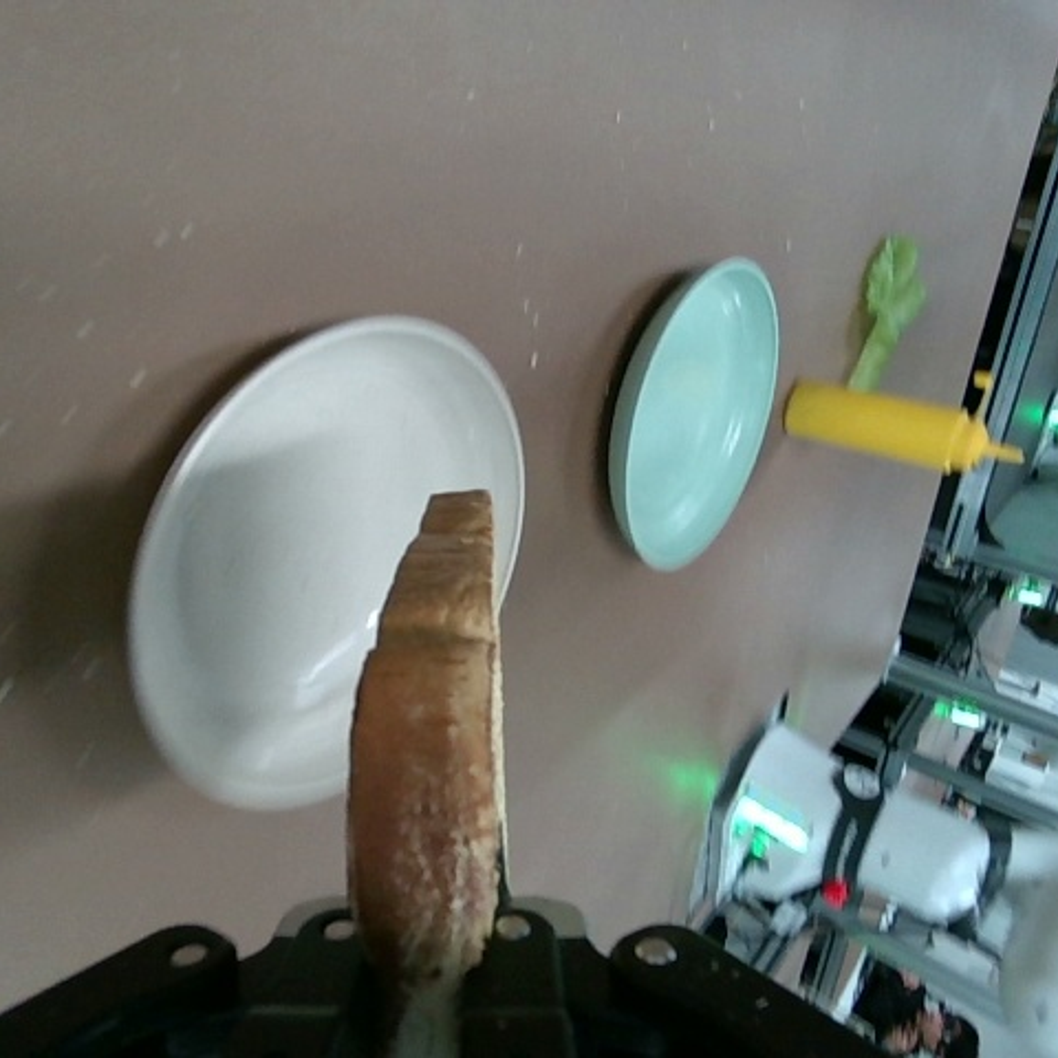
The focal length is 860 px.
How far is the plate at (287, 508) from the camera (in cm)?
34.5
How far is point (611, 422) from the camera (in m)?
0.522
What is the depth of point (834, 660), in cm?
123.7
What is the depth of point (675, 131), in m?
0.483
